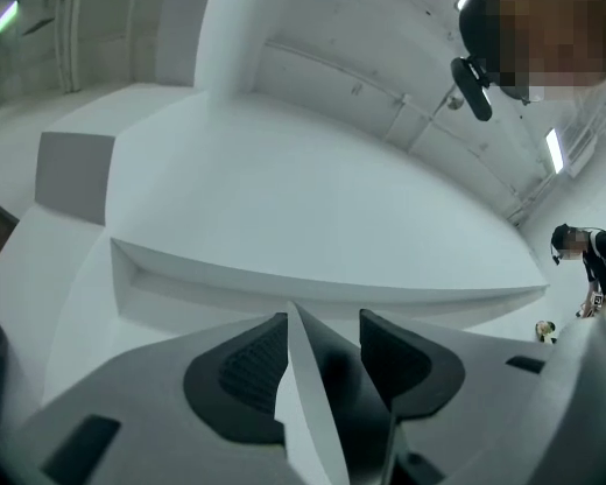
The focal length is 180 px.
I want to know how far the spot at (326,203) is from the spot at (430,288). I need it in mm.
about 441 mm
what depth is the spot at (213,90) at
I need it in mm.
about 689 mm
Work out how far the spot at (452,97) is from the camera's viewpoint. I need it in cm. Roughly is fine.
about 81 cm
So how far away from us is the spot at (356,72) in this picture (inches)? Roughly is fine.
about 34 in
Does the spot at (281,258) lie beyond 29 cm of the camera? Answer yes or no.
yes
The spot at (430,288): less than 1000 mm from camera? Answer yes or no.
yes
